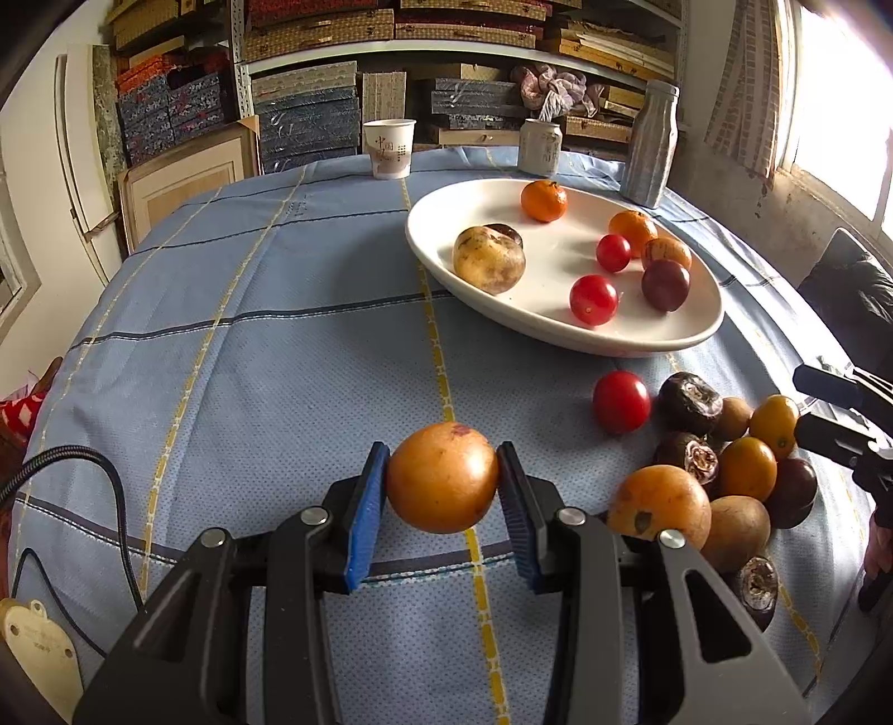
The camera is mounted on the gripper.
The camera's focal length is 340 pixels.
Q: After a 180-degree roll of the camera about its lens axis, is the orange fruit @ (441, 477) pictured to the right or left of the small red cherry tomato @ (621, 401)?
A: right
Q: Would shoving the wrinkly dark purple fruit @ (665, 280) leftward bring it closer to the middle of the picture?
A: yes
Q: Would a block dropped immediately to the image-left of the small red cherry tomato @ (621, 401) crowd the space between the small red cherry tomato @ (621, 401) and the orange fruit @ (441, 477)?
A: yes
Q: Drag the wrinkly dark purple fruit @ (665, 280) horizontally toward the nearest side edge of the frame. Which of its sides is at the back, right or left?
A: left
